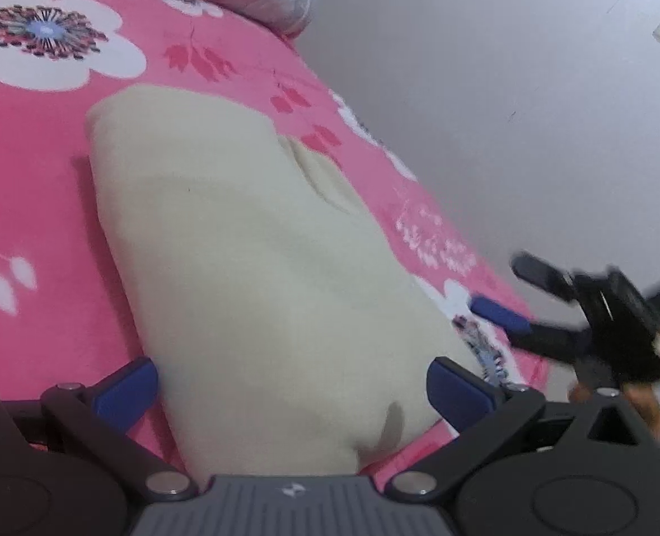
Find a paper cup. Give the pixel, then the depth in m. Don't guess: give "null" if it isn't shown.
null

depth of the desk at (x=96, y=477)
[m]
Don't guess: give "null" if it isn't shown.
null

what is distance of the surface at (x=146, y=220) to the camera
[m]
0.163 metres.

